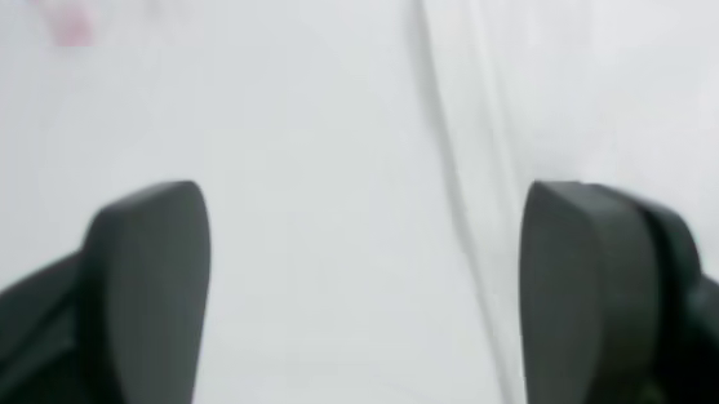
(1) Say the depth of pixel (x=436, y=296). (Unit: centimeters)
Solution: 26.7
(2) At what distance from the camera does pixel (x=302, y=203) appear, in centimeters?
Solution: 29.1
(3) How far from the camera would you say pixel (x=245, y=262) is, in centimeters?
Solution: 29.8
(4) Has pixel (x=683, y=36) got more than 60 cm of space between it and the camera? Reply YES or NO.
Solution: NO
